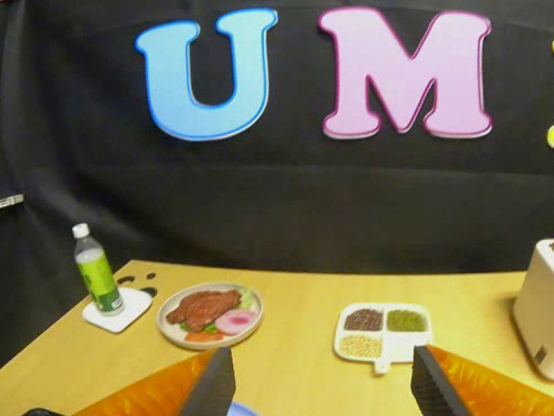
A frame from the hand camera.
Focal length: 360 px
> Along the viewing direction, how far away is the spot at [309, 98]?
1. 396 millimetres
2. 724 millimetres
2.
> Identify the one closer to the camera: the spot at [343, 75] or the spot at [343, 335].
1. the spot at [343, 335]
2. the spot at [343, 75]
1.
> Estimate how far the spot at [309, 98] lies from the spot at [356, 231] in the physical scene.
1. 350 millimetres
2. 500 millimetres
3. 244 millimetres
1.
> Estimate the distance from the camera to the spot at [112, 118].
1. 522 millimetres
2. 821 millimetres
2.
